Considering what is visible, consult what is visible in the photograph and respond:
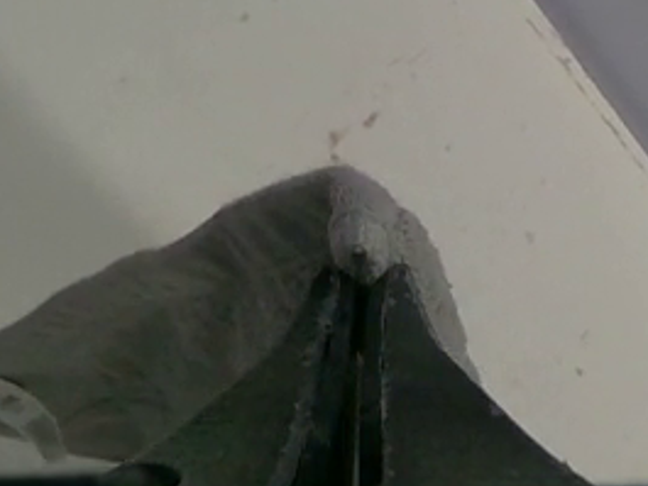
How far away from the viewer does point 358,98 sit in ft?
2.001

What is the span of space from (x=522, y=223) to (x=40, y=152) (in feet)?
1.150

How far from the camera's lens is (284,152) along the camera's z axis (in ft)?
1.876

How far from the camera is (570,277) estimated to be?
71.5 cm

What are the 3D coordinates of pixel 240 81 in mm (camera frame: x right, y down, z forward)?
(-48, -95, 558)

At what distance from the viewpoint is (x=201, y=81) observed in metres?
0.542

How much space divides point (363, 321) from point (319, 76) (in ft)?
1.598

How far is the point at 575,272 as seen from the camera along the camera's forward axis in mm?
720

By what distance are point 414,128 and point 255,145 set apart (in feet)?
0.417

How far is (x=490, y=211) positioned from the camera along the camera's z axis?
670 millimetres

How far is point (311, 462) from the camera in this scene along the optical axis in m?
0.079

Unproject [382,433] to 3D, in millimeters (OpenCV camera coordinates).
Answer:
(5, 16, 85)

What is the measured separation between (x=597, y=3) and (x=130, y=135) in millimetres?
395

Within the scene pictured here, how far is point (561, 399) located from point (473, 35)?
27.2cm

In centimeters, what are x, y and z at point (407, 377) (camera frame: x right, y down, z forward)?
(0.8, 1.3, 9.8)

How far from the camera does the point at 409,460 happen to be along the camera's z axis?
77 mm

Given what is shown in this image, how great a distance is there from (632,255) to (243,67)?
14.97 inches

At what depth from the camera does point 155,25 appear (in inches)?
20.81
